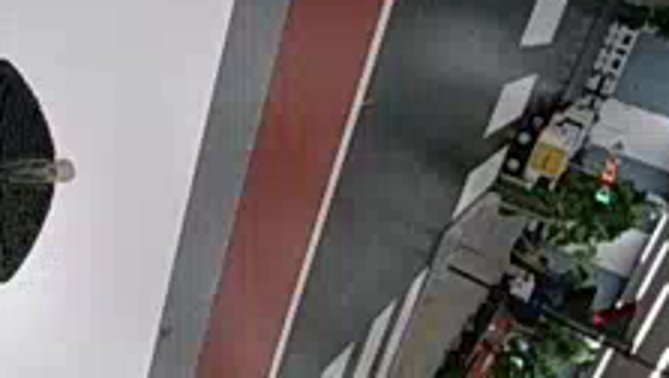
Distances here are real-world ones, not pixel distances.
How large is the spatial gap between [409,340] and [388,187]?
3.781 meters

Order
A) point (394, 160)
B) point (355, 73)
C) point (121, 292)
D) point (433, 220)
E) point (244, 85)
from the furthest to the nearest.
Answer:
1. point (433, 220)
2. point (394, 160)
3. point (355, 73)
4. point (244, 85)
5. point (121, 292)

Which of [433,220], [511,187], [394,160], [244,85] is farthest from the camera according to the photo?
[511,187]

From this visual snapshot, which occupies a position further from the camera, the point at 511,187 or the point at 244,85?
the point at 511,187

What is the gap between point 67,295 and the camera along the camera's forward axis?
43.9 centimetres

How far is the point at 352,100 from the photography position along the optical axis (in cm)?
308.4

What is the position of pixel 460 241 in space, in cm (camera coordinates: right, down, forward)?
(140.4, 59.0, 756.1)

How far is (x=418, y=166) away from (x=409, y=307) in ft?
8.007

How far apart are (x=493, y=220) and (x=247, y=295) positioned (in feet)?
22.786

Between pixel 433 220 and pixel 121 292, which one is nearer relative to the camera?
pixel 121 292

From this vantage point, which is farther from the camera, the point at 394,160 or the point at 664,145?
the point at 664,145

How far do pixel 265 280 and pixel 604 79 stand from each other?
1311.7 centimetres

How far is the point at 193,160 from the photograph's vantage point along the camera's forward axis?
1.665 ft

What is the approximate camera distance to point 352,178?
11.720ft

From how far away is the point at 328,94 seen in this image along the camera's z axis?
2.807 metres

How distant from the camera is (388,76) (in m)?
3.416

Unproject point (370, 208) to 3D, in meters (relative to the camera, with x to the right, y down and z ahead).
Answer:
(0.215, 0.120, 4.142)

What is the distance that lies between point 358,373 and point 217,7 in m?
5.693

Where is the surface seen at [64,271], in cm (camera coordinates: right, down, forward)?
(-18.3, 5.6, 42.6)

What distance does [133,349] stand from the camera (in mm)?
546

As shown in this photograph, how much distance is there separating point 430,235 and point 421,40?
299.7 centimetres

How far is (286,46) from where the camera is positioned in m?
2.295

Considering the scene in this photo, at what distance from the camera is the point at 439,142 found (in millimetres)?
5100
